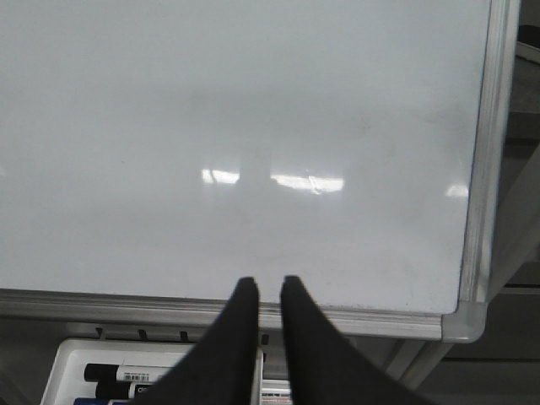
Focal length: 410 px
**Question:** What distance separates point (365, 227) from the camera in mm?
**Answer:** Around 290 millimetres.

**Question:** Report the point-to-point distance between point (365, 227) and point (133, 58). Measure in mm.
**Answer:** Around 192 millimetres.

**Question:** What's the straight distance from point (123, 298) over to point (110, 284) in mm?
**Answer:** Around 13 millimetres.

